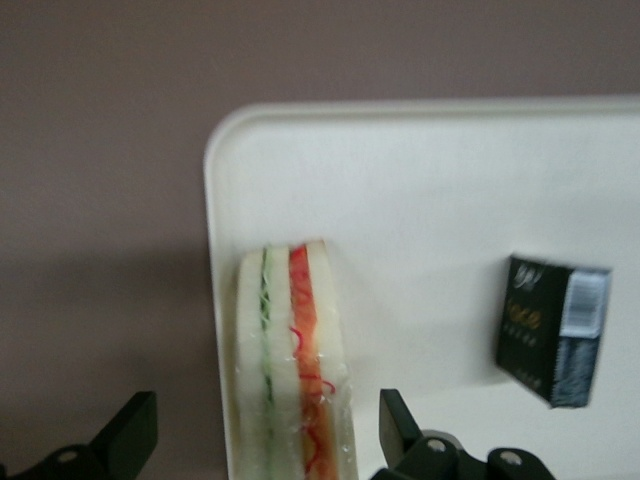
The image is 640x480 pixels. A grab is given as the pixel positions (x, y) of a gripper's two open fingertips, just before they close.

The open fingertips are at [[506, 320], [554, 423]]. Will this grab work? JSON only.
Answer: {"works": false, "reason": "slips"}

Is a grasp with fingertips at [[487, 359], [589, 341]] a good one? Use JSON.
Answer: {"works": true}

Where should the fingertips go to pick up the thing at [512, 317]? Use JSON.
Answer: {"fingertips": [[525, 397], [548, 247]]}

